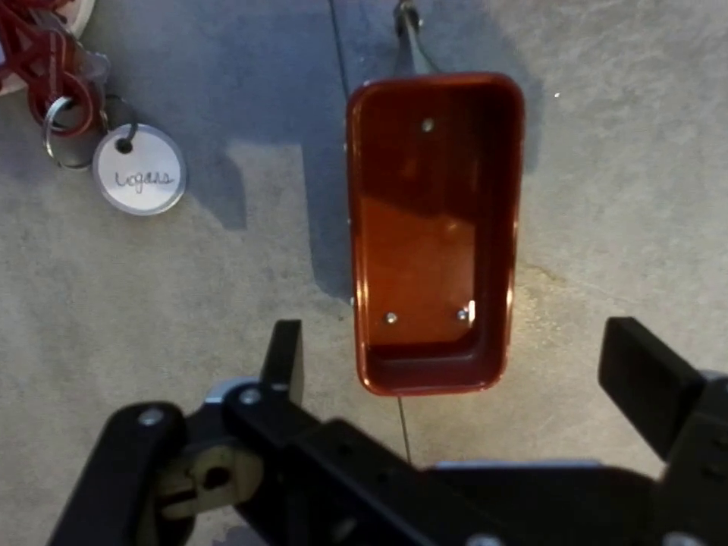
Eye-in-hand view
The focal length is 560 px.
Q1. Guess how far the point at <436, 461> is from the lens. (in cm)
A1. 24.8 cm

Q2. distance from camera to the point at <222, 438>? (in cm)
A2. 11.1 cm

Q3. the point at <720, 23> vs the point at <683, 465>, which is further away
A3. The point at <720, 23>

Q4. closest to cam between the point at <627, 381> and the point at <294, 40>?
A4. The point at <627, 381>

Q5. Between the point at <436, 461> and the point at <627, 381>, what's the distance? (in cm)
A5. 12.1 cm

